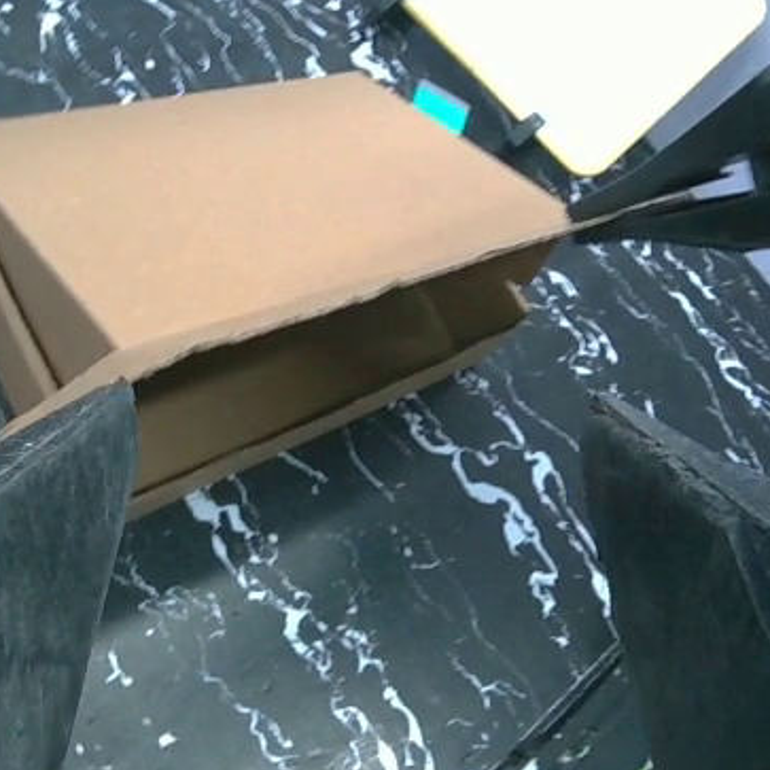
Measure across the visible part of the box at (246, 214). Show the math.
True size ~ 18.7 cm
Edge pixels: (198, 94), (331, 427)
Apparent size = sqrt((331 - 198)**2 + (427 - 94)**2) = 359 px
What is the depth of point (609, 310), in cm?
59.4
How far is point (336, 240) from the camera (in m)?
0.359
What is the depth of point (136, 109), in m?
0.409
